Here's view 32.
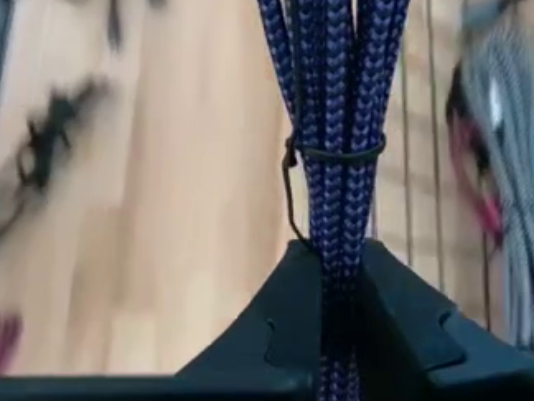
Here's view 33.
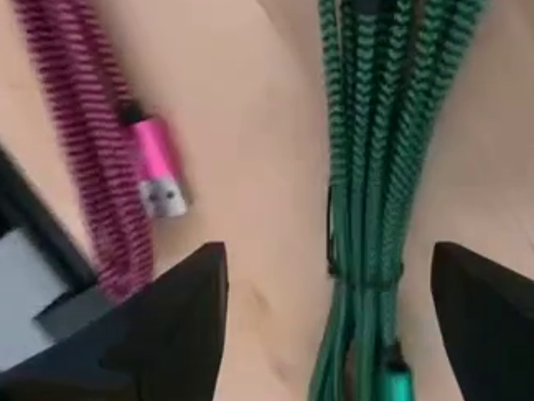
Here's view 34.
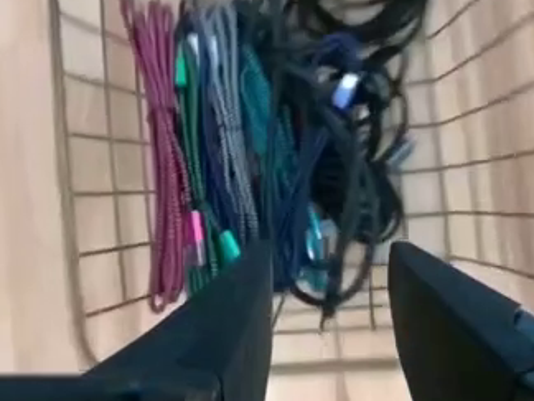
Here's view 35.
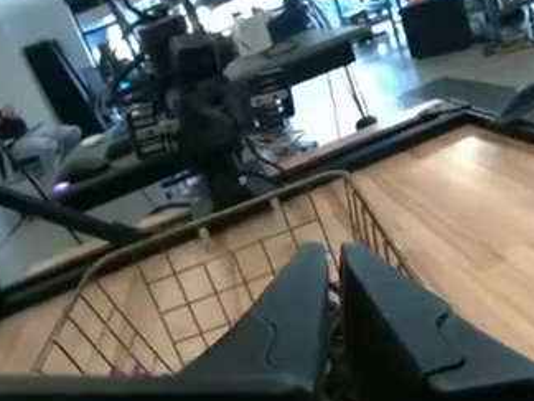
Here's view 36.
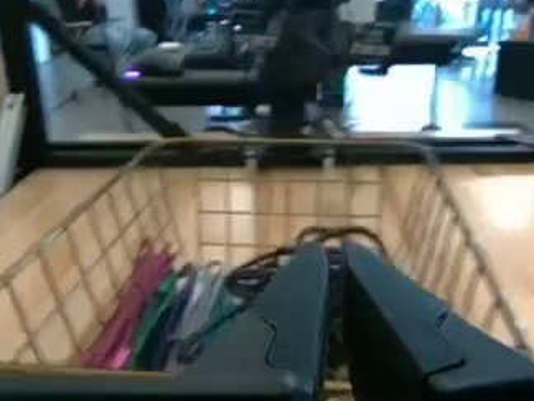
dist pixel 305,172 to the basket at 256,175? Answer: 0.067 m
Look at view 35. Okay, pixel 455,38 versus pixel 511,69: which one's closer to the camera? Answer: pixel 511,69
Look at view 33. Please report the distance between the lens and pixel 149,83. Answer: 0.150 m
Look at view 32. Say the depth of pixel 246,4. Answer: 0.390 m
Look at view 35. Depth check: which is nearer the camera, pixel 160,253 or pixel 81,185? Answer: pixel 160,253
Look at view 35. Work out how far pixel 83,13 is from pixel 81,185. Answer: 4.721 m
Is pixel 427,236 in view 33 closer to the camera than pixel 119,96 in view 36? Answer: yes
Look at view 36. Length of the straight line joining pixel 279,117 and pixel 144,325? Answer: 0.481 m
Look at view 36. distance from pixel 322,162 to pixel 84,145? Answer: 0.364 m
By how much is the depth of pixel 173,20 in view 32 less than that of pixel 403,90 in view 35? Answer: 3.963 m
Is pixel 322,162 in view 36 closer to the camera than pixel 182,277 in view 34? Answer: no
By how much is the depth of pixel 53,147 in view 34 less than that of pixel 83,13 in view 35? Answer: 4.828 m
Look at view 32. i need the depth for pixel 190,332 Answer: 0.372 m
